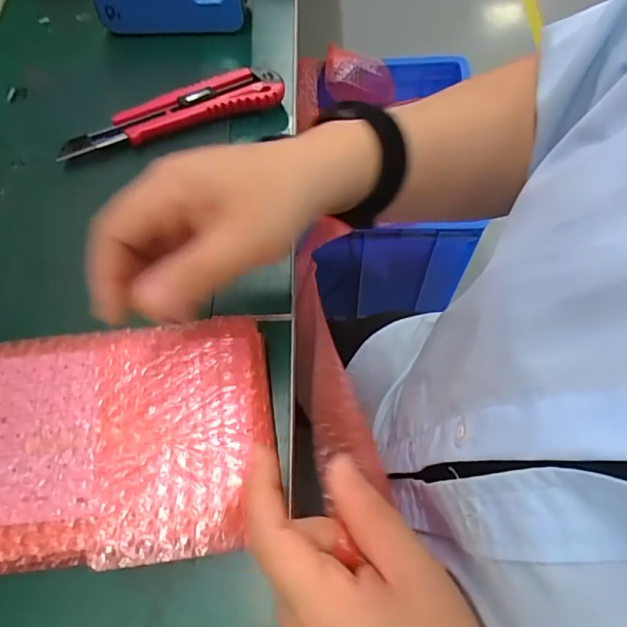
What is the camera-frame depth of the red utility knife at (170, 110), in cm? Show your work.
Opposite edges: (63, 145), (284, 82)
Real span across the line of sight ≈ 18.3 cm
Span in the image = √((284 − 63)² + (145 − 82)²) = 230 px
Focal length ≈ 480 px
Depth = focal length × real span ÷ span in the image = 480 × 18.3 ÷ 230 = 38.2 cm
